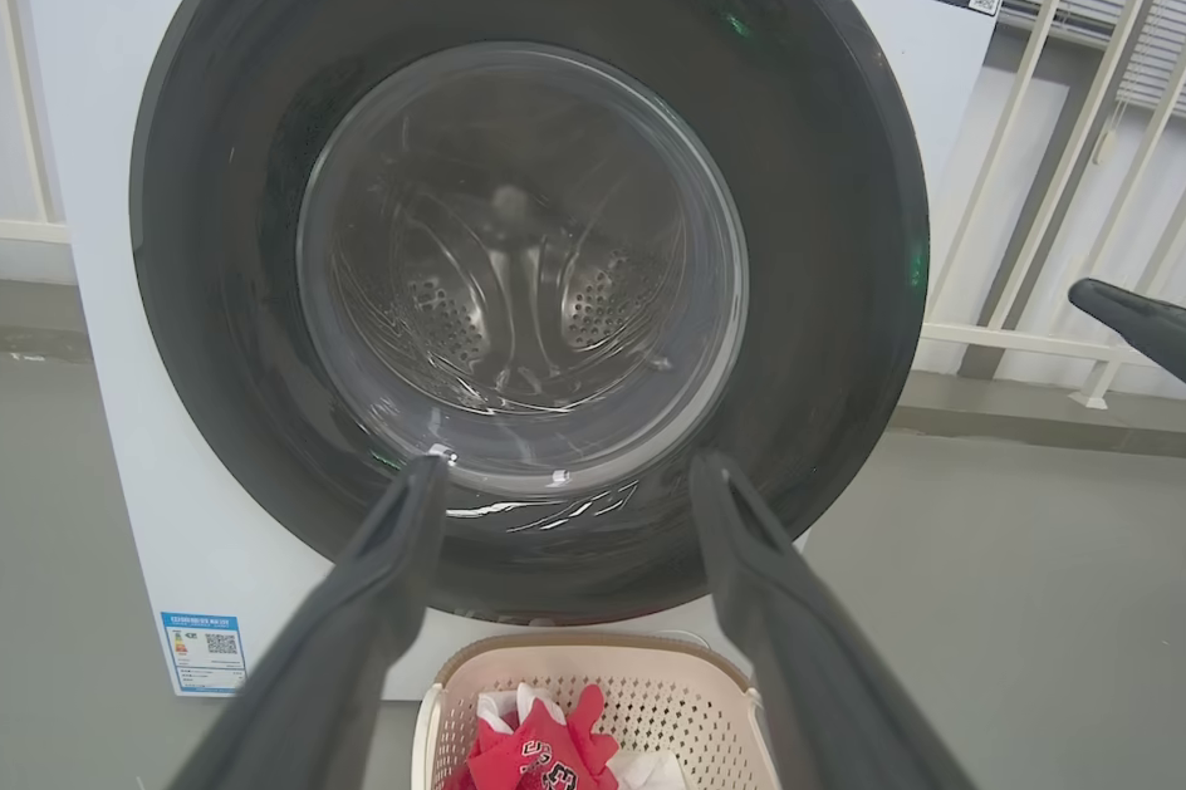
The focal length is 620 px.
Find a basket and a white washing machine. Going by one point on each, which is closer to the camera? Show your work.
Basket: pixel (681, 697), depth ~ 56.1 cm
White washing machine: pixel (496, 192), depth ~ 42.9 cm
Compare the depths: 42.9 < 56.1
Closer: white washing machine
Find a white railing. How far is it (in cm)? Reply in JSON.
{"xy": [1038, 337], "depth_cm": 148.0}
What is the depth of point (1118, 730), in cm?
68.7
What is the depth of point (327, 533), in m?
0.46
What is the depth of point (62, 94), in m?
0.35
